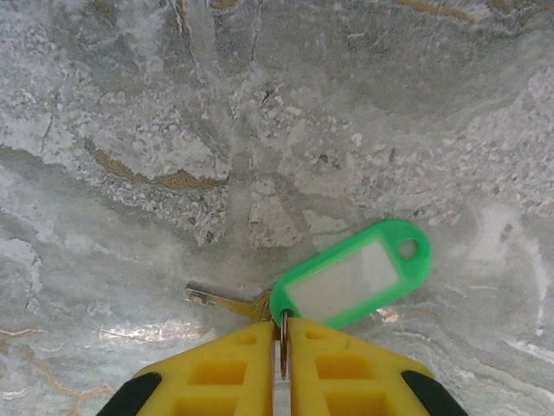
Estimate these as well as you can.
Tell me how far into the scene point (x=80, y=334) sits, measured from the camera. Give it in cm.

10.3 cm

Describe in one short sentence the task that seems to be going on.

The gripper seems to be grasping a key ring with a key and a tag on it.

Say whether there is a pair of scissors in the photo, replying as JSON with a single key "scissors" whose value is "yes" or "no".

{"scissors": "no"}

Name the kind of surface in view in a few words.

A grey, marbled stone-like surface

